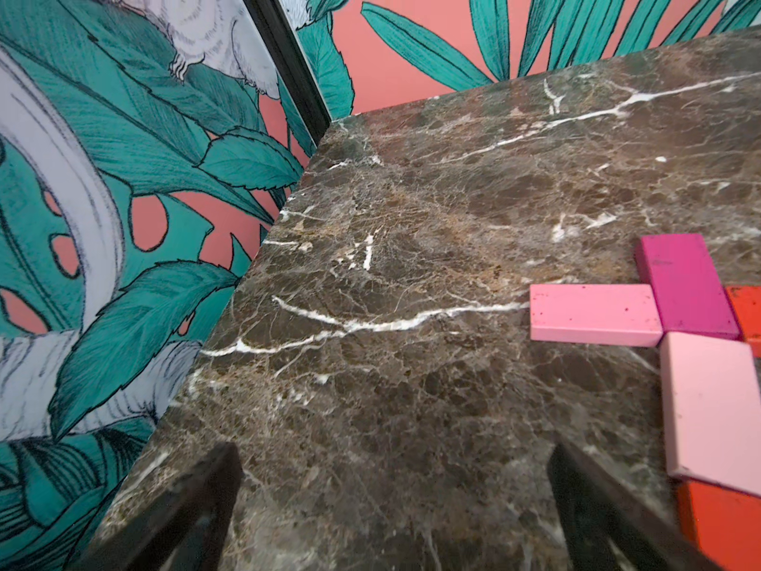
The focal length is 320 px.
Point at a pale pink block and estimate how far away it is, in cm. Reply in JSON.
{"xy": [716, 431], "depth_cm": 13.3}
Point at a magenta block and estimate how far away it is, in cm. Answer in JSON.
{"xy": [678, 270], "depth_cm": 17.5}
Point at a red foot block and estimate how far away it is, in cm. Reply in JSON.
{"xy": [744, 530], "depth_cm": 11.6}
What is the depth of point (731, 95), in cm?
25.4
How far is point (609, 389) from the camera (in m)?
0.164
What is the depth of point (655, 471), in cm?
14.2
